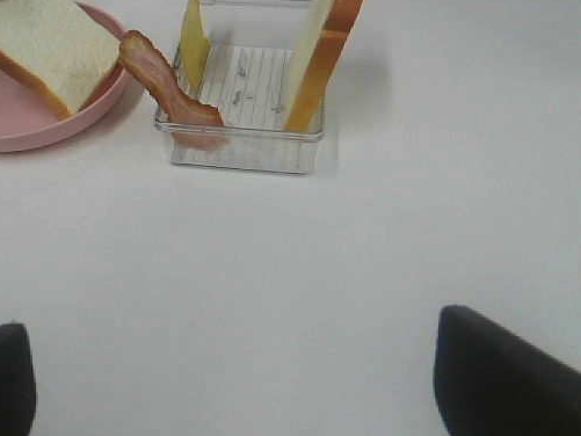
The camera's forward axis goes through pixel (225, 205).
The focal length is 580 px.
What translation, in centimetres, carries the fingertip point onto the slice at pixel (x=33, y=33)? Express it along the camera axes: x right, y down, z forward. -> (-16.4, -17.7, 37.8)
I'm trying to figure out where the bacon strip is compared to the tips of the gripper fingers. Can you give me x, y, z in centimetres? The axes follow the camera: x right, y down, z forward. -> (-6.3, -14.2, 31.8)
